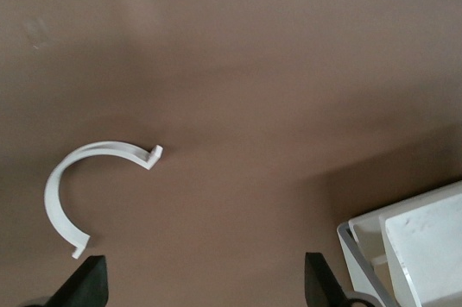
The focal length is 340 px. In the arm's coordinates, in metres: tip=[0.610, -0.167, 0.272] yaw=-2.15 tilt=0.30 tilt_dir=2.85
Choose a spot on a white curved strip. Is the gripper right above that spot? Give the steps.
White curved strip: at (125, 151)
Where the gripper would land: (200, 105)
Error right in the image ≈ -0.096 m
Error up in the image ≈ -0.050 m
Image right, in the arm's axes = (cos(yaw), sin(yaw)) = (cos(-2.15), sin(-2.15)) = (-0.547, -0.837)
Image up, in the arm's axes = (-sin(yaw), cos(yaw)) = (0.837, -0.547)
Move = error right * image right + error up * image up = -0.096 * (-0.547, -0.837) + (-0.050) * (0.837, -0.547) = (0.011, 0.108) m
New position = tip + move = (0.610, -0.167) + (0.011, 0.108) = (0.621, -0.059) m
Length of the move = sqrt(0.011^2 + 0.108^2) = 0.109 m
Lined up (within 0.02 m)? 0.109 >= 0.02, so no
